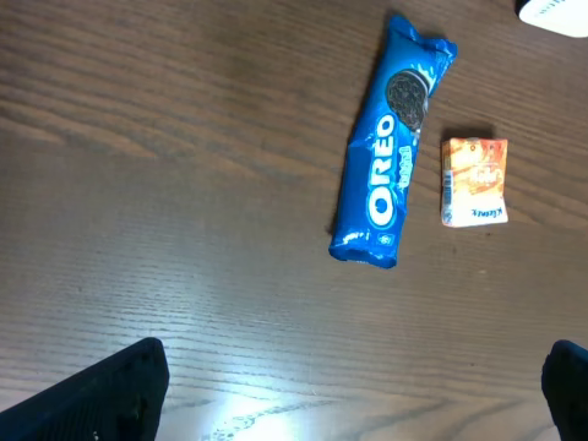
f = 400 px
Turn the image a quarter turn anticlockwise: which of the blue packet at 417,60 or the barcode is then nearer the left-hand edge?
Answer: The blue packet.
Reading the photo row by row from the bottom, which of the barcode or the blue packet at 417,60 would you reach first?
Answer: The barcode.
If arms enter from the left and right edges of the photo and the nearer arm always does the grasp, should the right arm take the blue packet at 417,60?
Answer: Yes.
